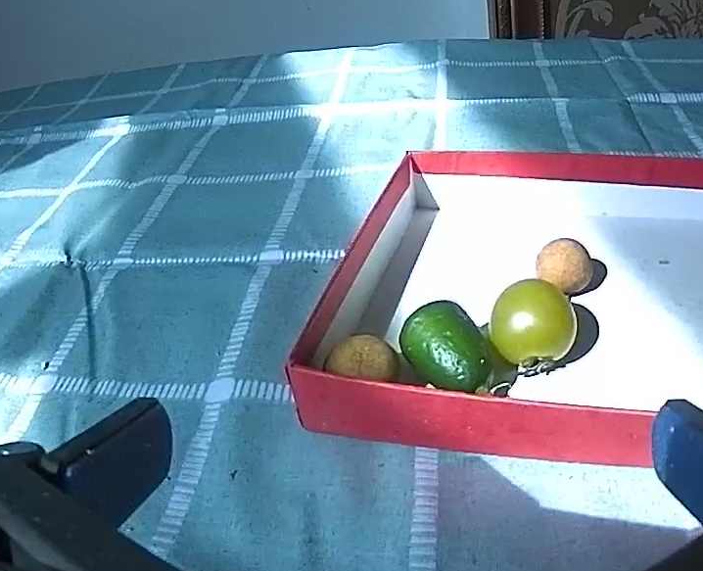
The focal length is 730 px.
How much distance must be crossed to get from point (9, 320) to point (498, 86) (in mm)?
413

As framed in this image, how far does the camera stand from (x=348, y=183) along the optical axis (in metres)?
0.457

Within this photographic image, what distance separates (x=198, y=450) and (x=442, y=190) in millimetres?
204

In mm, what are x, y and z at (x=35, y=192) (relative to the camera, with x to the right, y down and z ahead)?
(-236, -65, 506)

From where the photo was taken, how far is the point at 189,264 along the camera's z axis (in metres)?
0.399

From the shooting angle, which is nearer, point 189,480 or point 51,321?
point 189,480

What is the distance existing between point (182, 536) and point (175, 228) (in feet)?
0.760

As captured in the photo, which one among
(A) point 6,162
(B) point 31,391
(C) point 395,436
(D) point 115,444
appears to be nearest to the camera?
(D) point 115,444

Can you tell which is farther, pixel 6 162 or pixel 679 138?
pixel 6 162

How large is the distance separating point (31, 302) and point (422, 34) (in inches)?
27.38

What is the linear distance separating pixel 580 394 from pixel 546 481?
0.045 m

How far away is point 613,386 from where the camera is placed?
0.906ft

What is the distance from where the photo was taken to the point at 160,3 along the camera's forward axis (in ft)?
2.859

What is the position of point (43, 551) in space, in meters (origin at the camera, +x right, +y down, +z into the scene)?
(-0.035, 0.030, 0.074)

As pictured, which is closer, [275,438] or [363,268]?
[275,438]

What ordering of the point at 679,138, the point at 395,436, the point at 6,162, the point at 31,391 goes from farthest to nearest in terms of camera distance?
the point at 6,162, the point at 679,138, the point at 31,391, the point at 395,436

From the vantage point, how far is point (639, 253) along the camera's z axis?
346mm

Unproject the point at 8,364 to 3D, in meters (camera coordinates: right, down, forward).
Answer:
(-0.172, 0.042, 0.337)

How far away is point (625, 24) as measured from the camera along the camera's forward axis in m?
0.896

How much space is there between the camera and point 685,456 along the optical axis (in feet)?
0.376

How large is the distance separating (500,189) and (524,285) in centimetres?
12.2

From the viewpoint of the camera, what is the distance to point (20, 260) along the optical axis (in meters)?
0.422

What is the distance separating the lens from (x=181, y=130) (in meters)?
0.569
